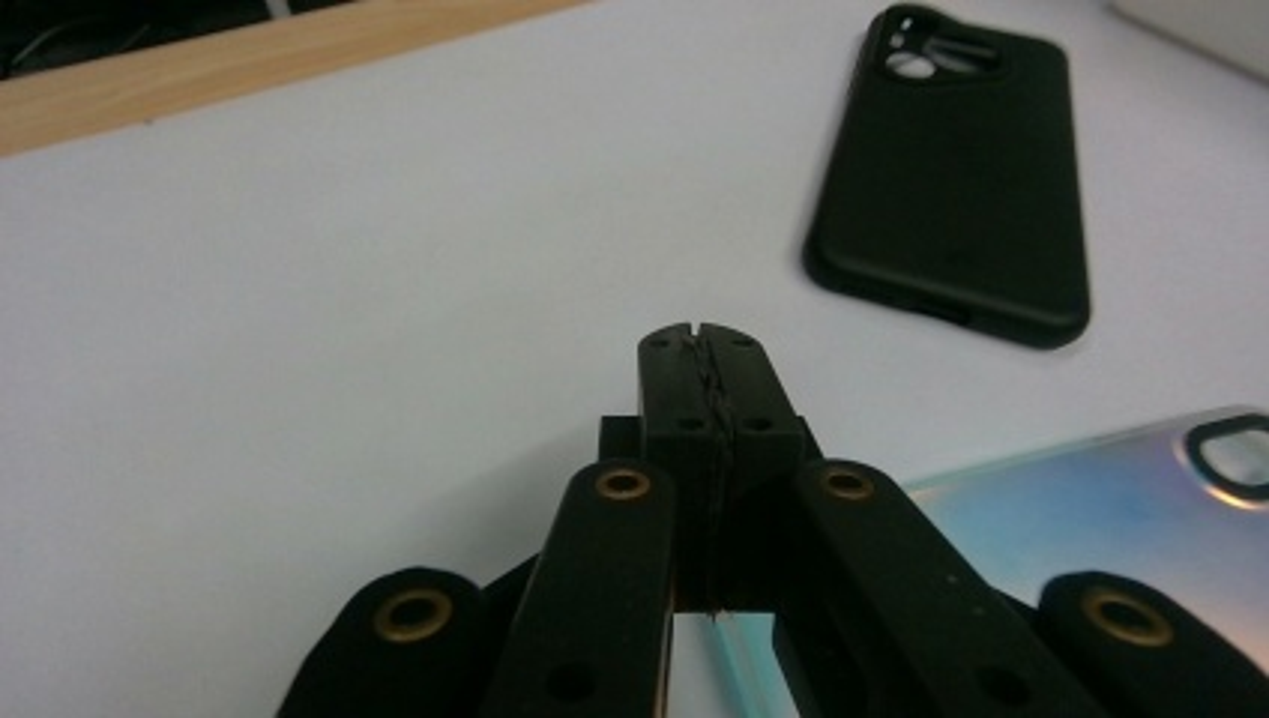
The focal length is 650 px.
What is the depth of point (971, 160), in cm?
20.7
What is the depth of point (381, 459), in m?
0.148
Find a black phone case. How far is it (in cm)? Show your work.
Location: (944, 237)
Endpoints: (839, 137), (1078, 205)
Size in the image = sqrt((1078 - 839)^2 + (205 - 137)^2) = 248 px
Real size: about 7.5 cm
Depth = focal length * real size / size in the image = 650 * 7.5 / 248 = 19.7 cm
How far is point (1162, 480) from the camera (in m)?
0.152
